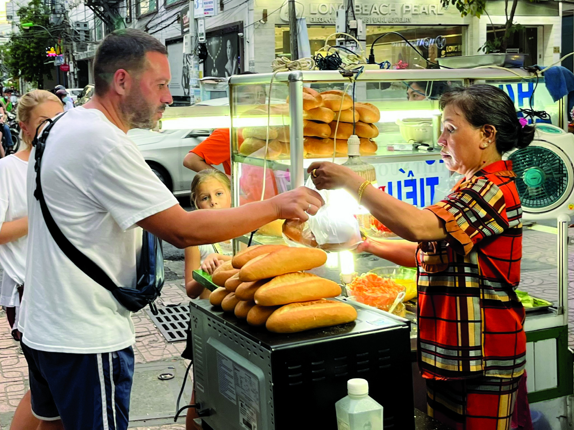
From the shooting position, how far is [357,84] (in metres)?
3.35

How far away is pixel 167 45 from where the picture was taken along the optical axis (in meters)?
30.0

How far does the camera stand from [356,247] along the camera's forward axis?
9.57 ft

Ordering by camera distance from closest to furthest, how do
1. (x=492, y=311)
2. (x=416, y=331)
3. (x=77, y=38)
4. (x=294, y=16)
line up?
(x=492, y=311) → (x=416, y=331) → (x=294, y=16) → (x=77, y=38)

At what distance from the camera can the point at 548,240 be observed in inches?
166

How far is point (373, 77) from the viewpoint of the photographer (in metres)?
3.09

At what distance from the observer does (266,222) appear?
2.37 meters

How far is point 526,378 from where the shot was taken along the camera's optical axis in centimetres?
328

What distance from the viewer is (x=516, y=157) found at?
335cm

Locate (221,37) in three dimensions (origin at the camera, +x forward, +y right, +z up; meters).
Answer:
(23.33, -2.27, 6.19)

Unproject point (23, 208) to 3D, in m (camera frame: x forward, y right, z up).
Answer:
(3.69, -1.44, 0.03)

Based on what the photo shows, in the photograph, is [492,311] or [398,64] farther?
[398,64]

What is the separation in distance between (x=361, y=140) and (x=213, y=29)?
21608mm

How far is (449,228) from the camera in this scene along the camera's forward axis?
2.34 meters

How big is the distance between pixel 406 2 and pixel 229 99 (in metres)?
19.1

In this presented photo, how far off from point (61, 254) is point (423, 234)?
124cm

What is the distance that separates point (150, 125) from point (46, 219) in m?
0.51

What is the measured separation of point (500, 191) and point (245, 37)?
19.2 m

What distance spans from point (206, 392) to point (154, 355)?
3236mm

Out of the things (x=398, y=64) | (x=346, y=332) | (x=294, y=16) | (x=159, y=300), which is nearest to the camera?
(x=346, y=332)

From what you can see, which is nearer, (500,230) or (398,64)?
(500,230)

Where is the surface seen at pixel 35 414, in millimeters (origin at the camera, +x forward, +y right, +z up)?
(2820, -1051, -836)

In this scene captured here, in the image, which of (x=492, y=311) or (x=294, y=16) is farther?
(x=294, y=16)
